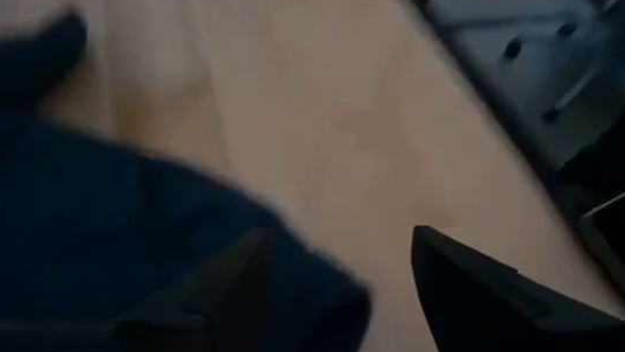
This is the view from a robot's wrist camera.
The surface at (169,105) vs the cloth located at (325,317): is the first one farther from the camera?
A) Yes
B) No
A) Yes
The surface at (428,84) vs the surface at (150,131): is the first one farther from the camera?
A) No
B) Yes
B) Yes
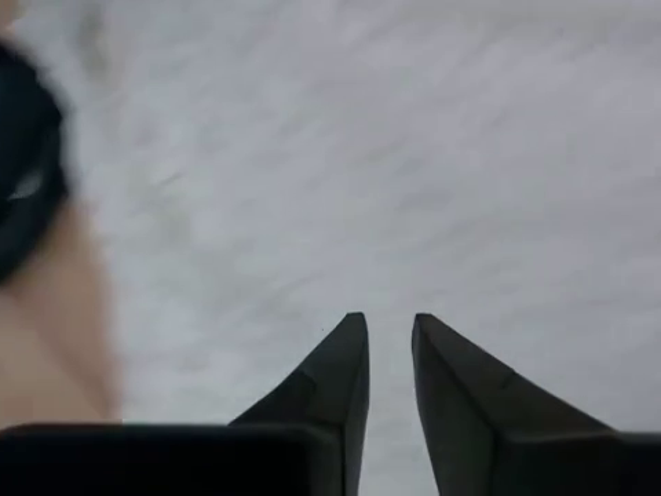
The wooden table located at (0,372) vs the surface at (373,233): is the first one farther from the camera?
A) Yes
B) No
A) Yes
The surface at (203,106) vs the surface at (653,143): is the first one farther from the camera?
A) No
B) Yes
B) Yes
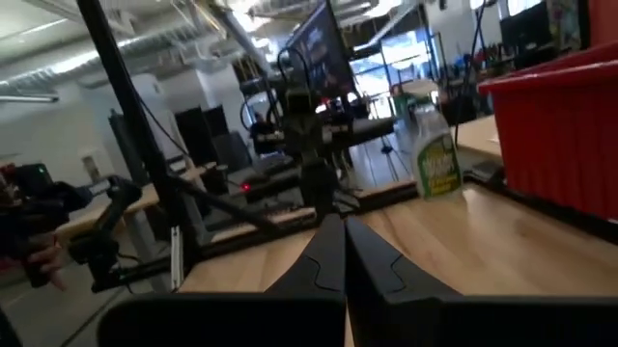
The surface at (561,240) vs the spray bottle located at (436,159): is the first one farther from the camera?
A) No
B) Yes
A) No
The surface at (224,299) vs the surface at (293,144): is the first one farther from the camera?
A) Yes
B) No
B) No
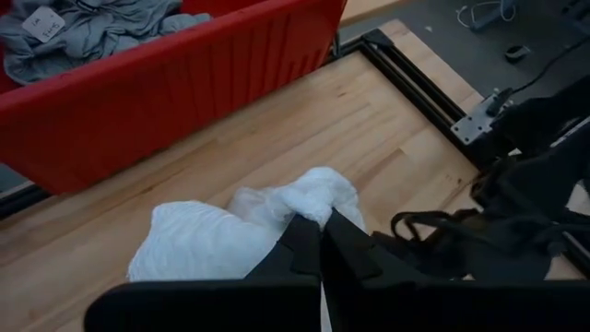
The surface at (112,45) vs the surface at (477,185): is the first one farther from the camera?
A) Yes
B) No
A) Yes
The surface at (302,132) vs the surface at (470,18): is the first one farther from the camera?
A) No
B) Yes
A) No
